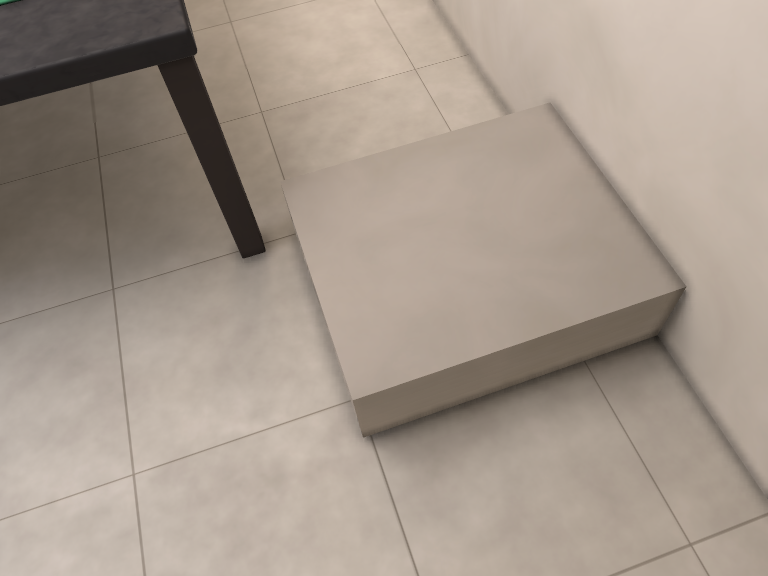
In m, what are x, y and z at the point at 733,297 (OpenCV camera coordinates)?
(0.688, 0.019, 1.237)

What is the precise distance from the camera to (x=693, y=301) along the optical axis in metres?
1.37

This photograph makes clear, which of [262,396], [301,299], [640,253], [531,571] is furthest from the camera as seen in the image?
[301,299]

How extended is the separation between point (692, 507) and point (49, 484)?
1.44 meters

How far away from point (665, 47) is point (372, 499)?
110.3 centimetres

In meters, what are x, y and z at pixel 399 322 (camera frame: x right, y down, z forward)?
(0.034, 0.076, 1.379)

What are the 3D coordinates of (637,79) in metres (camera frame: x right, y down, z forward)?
(0.532, -0.438, 1.318)

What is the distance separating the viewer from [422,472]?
4.643 feet

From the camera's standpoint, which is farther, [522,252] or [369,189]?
[369,189]

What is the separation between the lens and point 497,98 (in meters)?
2.07

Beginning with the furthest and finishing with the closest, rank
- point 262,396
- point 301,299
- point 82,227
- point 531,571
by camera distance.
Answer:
point 82,227 > point 301,299 > point 262,396 > point 531,571

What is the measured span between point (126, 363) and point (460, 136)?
41.65 inches

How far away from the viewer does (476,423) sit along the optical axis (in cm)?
146.9

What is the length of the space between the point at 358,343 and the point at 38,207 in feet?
4.04

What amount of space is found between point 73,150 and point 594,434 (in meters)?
1.82

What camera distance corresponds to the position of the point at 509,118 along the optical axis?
5.588 ft

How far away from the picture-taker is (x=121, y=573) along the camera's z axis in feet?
4.40

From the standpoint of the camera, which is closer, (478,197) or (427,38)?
(478,197)

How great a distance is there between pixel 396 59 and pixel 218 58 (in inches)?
25.72

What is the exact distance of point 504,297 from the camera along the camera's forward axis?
1395 millimetres

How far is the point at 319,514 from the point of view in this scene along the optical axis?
1.38 meters

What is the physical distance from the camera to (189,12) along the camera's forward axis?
2466 millimetres
